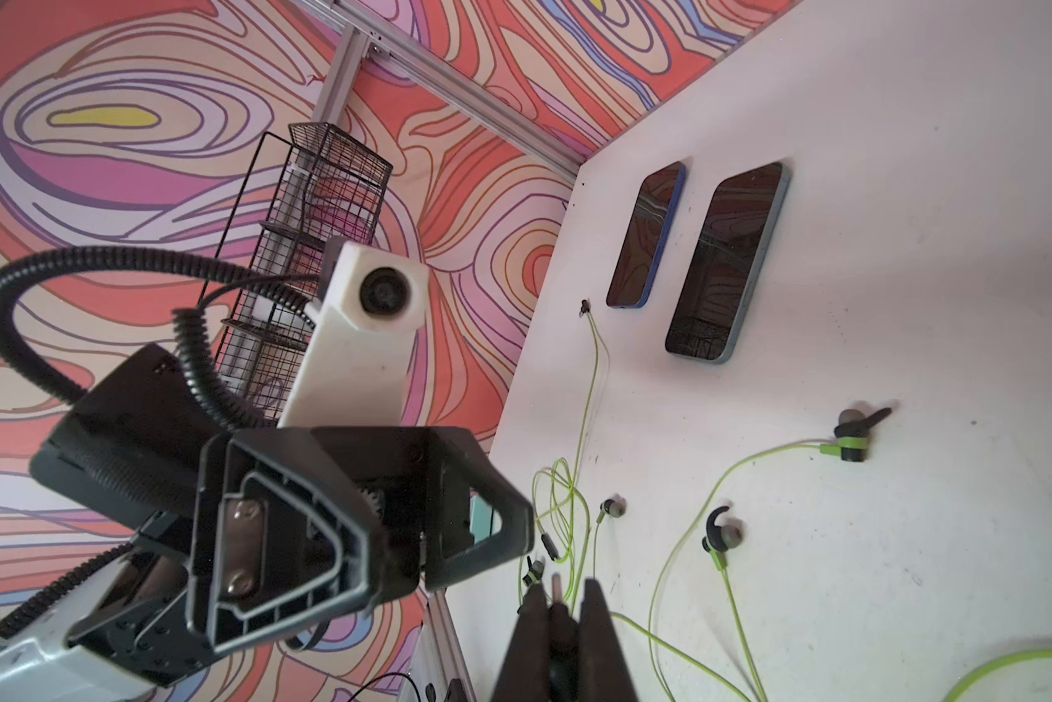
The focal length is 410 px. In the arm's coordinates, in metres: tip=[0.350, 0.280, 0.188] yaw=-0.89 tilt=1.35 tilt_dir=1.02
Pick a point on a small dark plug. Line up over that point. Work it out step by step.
Small dark plug: pixel (561, 633)
Where the gripper would land: (922, 671)
Error right in the picture ≈ 0.012 m (as if seen from straight overhead; perspective puts the point's pixel left of the landing spot)
Error up in the picture ≈ -0.008 m (as if seen from straight overhead; perspective puts the point's pixel above the landing spot)
Picture right, in the arm's axes = (cos(yaw), sin(yaw)) = (cos(-0.89), sin(-0.89)) = (0.629, -0.777)
Picture up, in the arm's axes = (-sin(yaw), cos(yaw)) = (0.777, 0.629)
Move = error right × picture right + error up × picture up = 0.012 × (0.629, -0.777) + (-0.008) × (0.777, 0.629) = (0.001, -0.014) m
Target = tip + move = (0.350, 0.280) + (0.001, -0.014) = (0.351, 0.266) m
Distance to move = √(0.001² + (-0.014)²) = 0.014 m
Lined up to begin with (within 0.02 m)? 0.014 < 0.02, so yes
